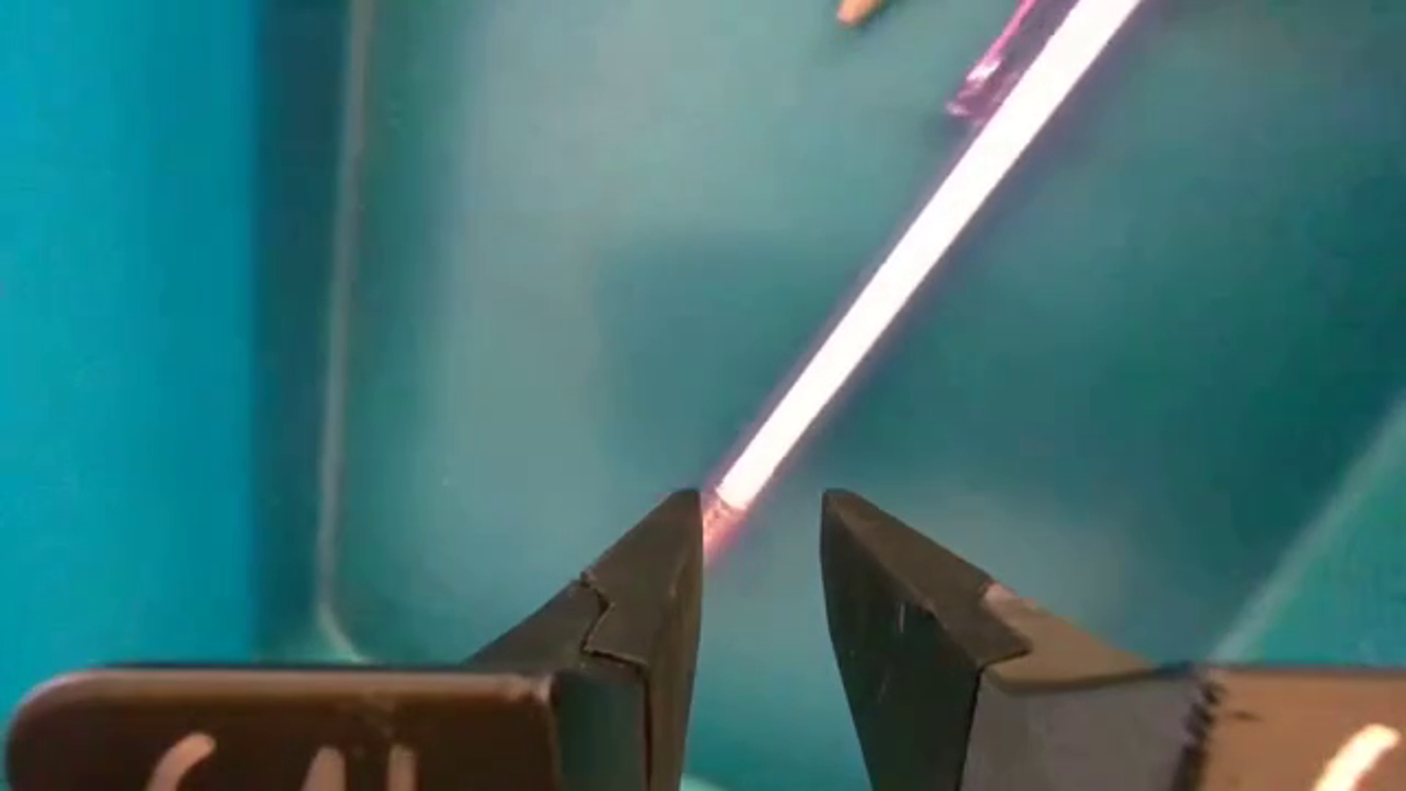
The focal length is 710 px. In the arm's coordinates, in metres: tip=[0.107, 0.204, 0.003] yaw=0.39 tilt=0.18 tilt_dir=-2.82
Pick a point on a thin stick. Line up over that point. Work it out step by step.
Thin stick: pixel (901, 262)
Where the gripper would land: (784, 474)
Offset right in the image ≈ 0.017 m
Offset up in the image ≈ 0.038 m
Image right, in the arm's axes = (cos(yaw), sin(yaw)) = (cos(0.39), sin(0.39)) = (0.925, 0.380)
Image up, in the arm's axes = (-sin(yaw), cos(yaw)) = (-0.380, 0.925)
Move = offset right × image right + offset up × image up = 0.017 × (0.925, 0.380) + 0.038 × (-0.380, 0.925) = (0.001, 0.042) m
Target = tip + move = (0.107, 0.204) + (0.001, 0.042) = (0.108, 0.246) m
Distance to move = √(0.001² + 0.042²) = 0.042 m
Lined up already (within 0.02 m)? 0.042 ≥ 0.02, so no
